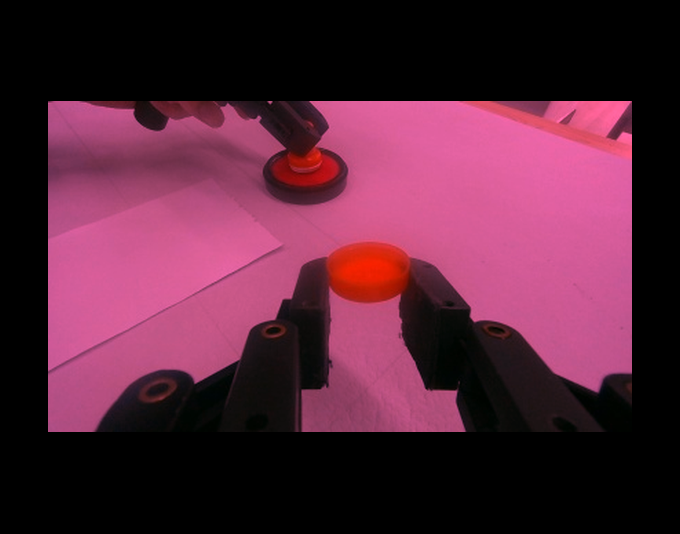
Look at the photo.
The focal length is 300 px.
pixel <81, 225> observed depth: 0.208 meters
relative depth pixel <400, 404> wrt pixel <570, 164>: -0.147 meters
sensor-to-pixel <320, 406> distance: 0.134 meters
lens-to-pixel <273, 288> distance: 0.176 meters
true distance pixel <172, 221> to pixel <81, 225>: 0.061 meters
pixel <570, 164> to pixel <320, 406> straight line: 0.316 meters
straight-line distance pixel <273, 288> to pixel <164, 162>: 0.183 meters
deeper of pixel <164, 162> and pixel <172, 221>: pixel <164, 162>
